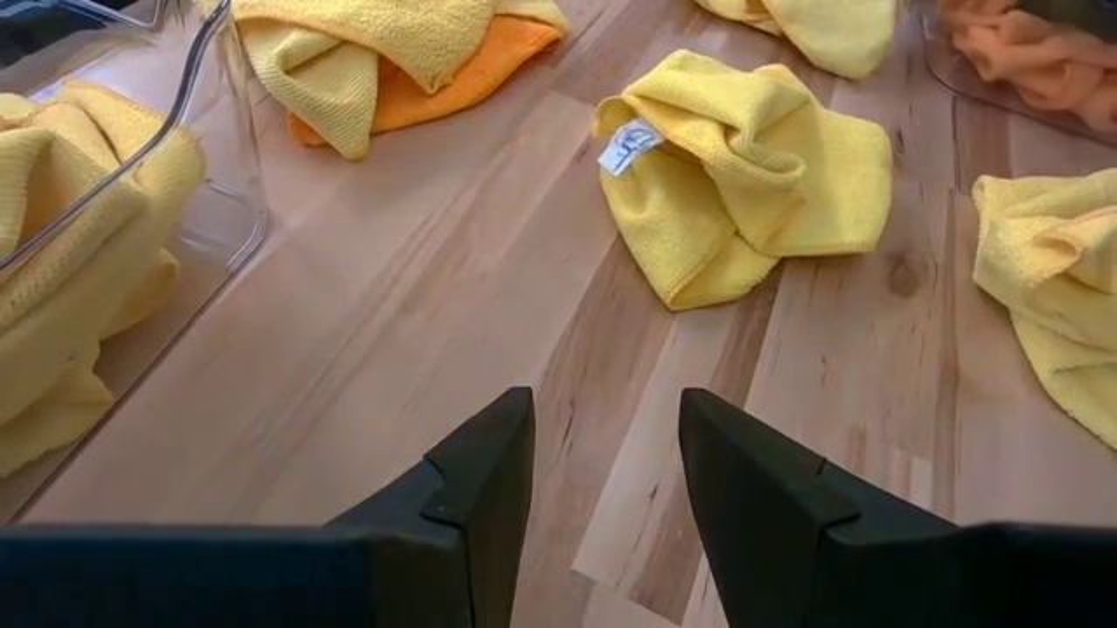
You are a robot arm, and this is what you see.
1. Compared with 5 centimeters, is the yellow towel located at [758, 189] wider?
yep
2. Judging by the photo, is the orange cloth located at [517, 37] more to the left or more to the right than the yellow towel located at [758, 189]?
left
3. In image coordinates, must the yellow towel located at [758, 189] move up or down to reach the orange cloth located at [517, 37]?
up
